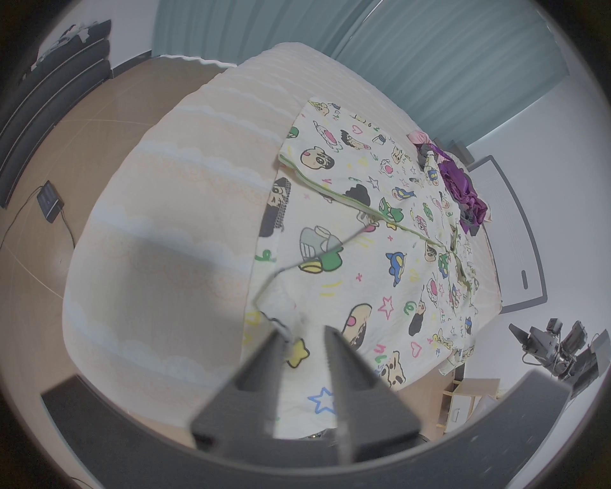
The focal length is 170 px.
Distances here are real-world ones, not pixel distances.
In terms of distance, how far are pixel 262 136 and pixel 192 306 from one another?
182 mm

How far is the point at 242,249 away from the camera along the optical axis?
0.372 feet

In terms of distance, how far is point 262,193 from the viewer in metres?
0.138

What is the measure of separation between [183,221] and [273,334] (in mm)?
100

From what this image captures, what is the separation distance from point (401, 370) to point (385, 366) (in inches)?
1.20

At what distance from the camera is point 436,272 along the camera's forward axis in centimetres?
23.4

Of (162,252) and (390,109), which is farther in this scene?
(390,109)

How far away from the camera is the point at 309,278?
11.9 centimetres

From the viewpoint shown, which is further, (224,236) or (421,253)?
(421,253)

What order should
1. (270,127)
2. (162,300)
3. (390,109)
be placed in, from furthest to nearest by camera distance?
(390,109), (270,127), (162,300)

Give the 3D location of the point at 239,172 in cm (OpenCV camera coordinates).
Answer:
(-5.9, -6.4, 13.5)

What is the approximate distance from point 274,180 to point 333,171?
3.16 inches

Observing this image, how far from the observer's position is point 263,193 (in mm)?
139

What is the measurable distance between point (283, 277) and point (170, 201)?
0.103 m

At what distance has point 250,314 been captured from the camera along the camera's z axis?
98mm

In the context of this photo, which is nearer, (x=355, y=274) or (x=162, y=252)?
(x=162, y=252)

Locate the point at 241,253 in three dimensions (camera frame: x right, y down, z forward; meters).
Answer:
(-0.045, 0.007, 0.112)

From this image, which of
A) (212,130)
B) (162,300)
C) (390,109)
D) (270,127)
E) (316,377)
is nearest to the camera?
(162,300)

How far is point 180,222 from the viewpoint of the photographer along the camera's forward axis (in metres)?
0.099

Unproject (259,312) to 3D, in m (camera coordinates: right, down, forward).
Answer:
(-0.030, 0.044, 0.101)

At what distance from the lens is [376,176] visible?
0.239 m

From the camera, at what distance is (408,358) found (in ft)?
0.481

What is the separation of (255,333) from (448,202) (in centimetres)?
56.7
